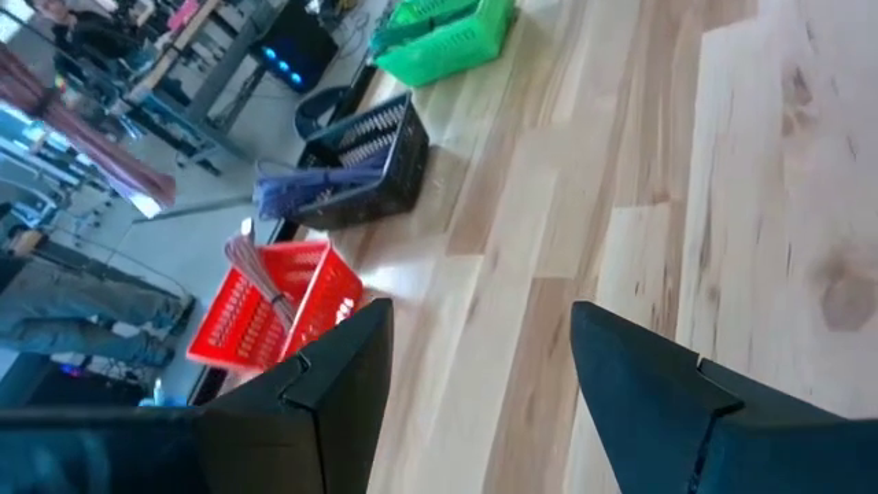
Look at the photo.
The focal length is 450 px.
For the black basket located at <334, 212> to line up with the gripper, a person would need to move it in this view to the right.
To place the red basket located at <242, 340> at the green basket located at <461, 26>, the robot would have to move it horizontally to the right in the image.
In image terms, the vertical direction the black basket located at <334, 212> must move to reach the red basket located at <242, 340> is down.
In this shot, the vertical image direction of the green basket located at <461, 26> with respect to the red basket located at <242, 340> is up.
